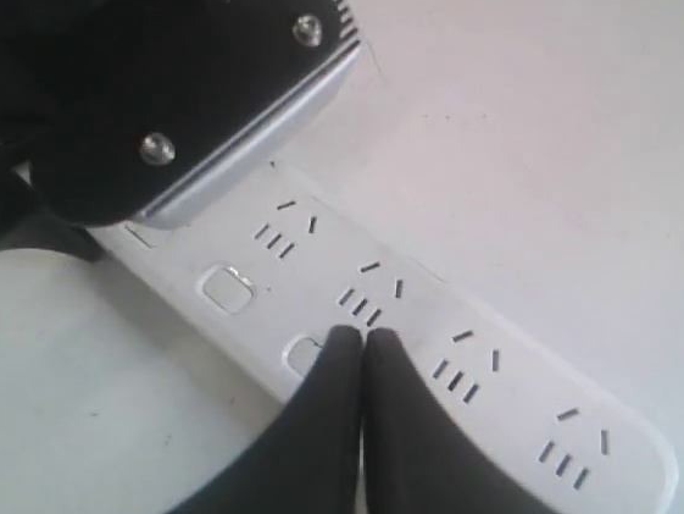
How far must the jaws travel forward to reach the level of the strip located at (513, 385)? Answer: That'd be 0.070 m.
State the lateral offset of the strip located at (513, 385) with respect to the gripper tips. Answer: I'd say 0.052 m right.
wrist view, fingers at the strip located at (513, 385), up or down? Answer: Direction: down.
